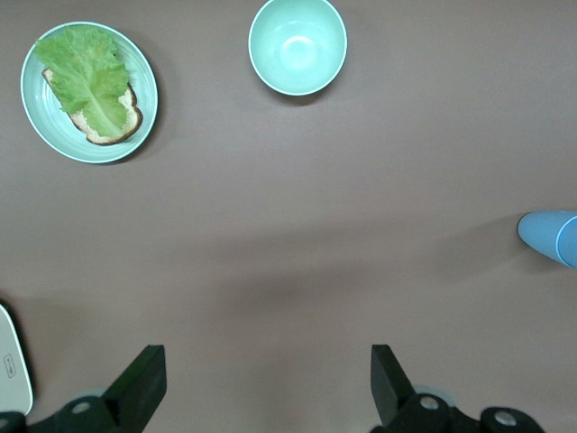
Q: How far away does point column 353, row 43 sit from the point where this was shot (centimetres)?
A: 52.6 centimetres.
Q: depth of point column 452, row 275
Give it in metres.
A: 0.589 metres.
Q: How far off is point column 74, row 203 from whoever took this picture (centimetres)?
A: 56.6 centimetres.
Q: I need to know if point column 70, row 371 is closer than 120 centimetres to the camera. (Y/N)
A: Y.
